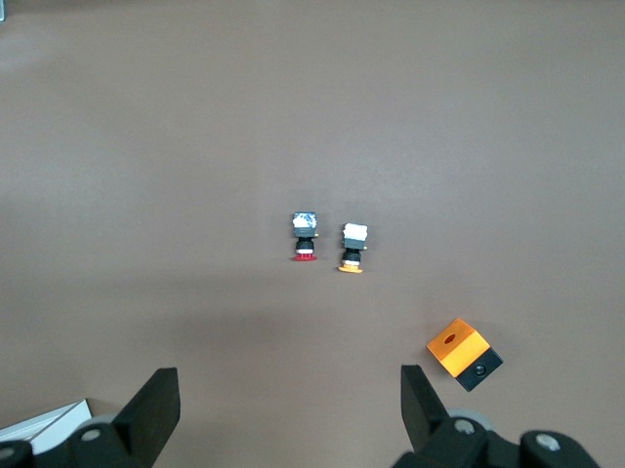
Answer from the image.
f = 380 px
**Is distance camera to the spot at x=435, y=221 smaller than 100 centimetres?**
Yes.

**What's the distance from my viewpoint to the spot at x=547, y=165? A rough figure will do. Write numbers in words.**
Sixty-one centimetres.

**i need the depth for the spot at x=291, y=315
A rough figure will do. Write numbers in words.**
Sixty-three centimetres.

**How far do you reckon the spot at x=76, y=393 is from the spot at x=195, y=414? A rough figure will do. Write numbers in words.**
Twenty-one centimetres.

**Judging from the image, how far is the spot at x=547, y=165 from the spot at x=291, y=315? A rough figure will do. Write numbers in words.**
Forty-nine centimetres.

